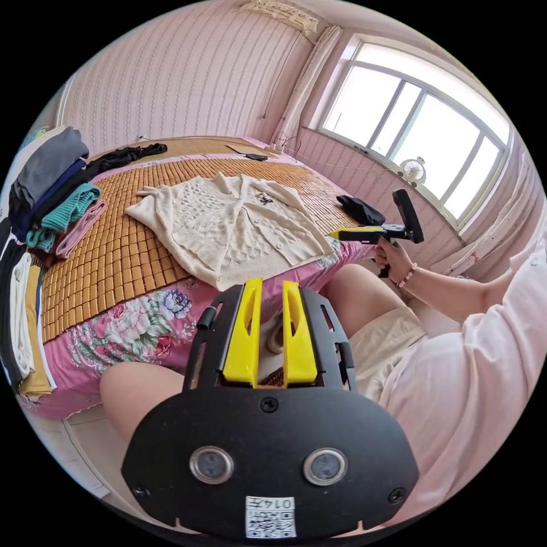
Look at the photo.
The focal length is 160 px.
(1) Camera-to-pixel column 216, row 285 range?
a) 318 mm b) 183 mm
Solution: a)
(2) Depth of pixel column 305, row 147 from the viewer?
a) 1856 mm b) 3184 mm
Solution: a)
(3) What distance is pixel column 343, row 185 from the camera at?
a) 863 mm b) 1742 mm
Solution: b)
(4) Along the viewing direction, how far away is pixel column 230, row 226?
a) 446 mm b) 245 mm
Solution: a)
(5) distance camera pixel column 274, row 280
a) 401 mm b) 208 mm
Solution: a)
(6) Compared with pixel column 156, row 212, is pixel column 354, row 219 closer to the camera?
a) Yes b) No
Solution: b)
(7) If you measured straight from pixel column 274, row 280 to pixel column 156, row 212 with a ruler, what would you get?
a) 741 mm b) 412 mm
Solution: b)
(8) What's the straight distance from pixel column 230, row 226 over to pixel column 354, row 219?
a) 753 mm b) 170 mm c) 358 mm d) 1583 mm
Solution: a)
